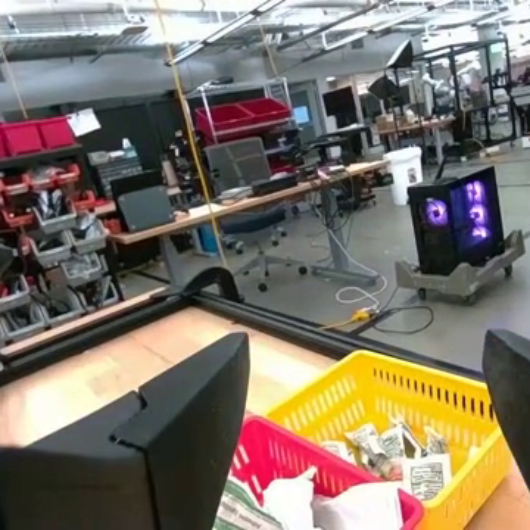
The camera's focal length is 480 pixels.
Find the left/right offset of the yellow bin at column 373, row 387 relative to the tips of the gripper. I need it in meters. 0.035 meters to the right
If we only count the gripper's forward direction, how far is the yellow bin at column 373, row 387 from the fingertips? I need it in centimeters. 24.5 centimeters
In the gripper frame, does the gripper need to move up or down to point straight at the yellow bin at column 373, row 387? down
